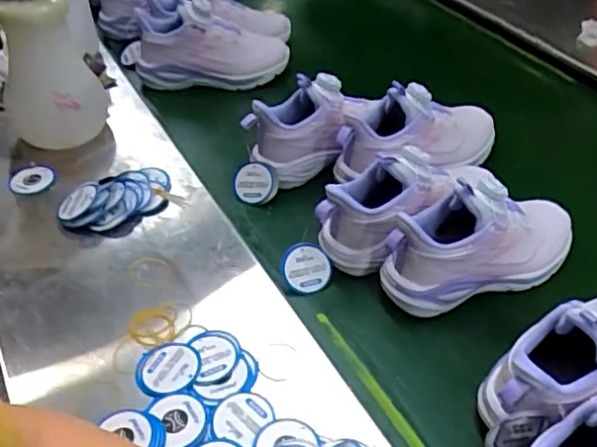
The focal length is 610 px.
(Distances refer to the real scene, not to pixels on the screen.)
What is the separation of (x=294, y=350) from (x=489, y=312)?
185 mm

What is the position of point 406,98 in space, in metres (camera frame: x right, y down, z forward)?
(0.111, -0.128, 0.624)

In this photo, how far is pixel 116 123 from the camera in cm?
72.8

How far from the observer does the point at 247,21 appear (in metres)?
0.78

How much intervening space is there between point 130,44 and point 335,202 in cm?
45.5

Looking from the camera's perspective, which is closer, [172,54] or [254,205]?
[254,205]

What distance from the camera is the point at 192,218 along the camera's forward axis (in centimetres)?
62.1

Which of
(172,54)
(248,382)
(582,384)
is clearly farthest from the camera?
(172,54)

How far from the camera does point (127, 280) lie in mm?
575

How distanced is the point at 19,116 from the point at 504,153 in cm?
82.5

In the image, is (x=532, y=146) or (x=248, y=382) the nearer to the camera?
(x=248, y=382)

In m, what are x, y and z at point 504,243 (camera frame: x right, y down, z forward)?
(0.185, 0.018, 0.543)

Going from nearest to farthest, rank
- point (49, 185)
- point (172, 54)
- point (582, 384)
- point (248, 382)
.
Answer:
1. point (582, 384)
2. point (248, 382)
3. point (49, 185)
4. point (172, 54)

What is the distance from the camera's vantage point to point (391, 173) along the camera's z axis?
0.57 m

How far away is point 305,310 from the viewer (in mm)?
578

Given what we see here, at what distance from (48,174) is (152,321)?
229 millimetres

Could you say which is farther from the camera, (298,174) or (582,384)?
(298,174)

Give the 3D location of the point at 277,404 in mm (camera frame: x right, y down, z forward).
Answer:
(-16, 141, 471)

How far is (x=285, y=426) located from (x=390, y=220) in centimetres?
20.7

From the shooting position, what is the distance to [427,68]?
100.2 cm

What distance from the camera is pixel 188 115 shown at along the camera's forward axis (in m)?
0.80

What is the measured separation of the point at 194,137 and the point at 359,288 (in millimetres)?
302

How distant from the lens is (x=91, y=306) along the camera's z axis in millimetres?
556
